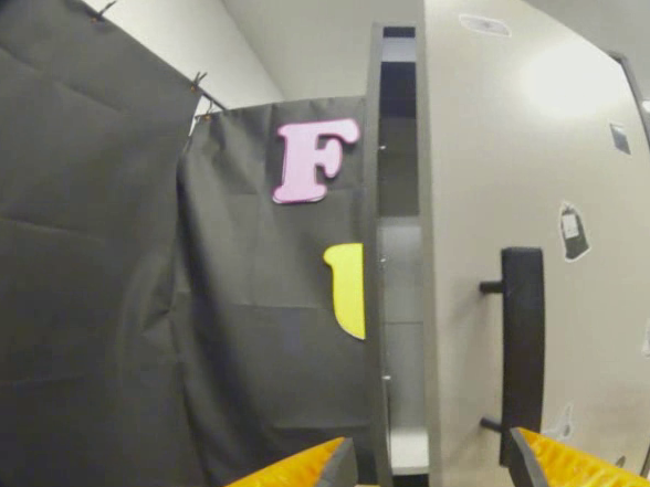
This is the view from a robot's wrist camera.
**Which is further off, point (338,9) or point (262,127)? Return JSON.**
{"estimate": "point (338,9)"}

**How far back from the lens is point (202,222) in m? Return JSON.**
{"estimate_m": 1.18}

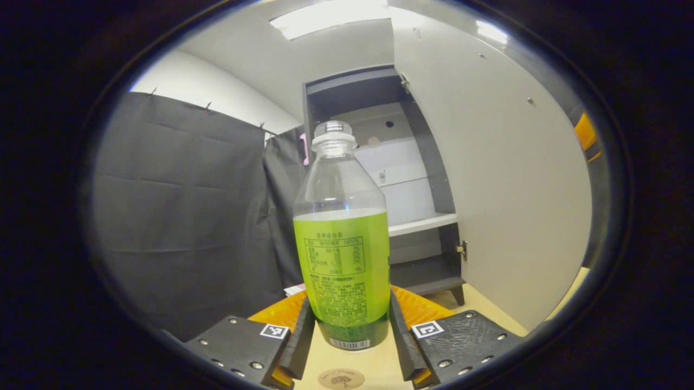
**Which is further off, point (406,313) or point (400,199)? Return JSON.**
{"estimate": "point (400,199)"}

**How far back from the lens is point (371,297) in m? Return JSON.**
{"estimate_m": 0.08}

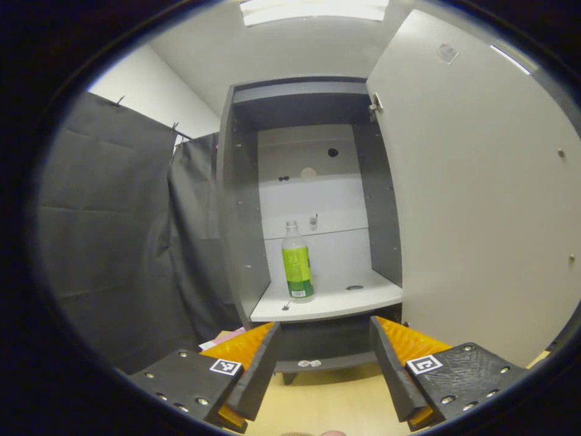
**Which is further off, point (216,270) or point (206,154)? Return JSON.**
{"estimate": "point (206,154)"}

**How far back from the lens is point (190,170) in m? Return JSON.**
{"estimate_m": 1.21}

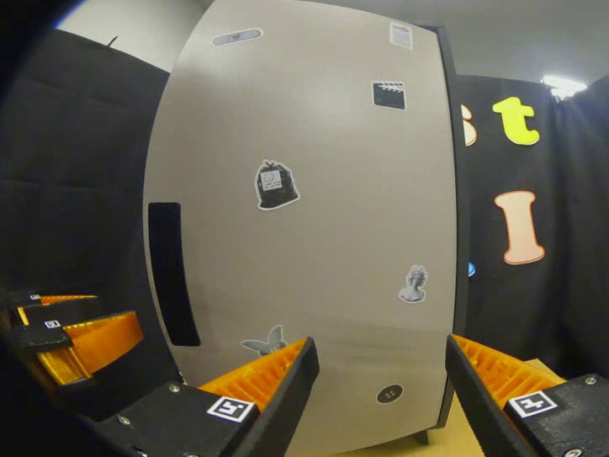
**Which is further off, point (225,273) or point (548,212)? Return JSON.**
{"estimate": "point (548,212)"}

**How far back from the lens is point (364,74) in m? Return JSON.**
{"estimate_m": 0.25}

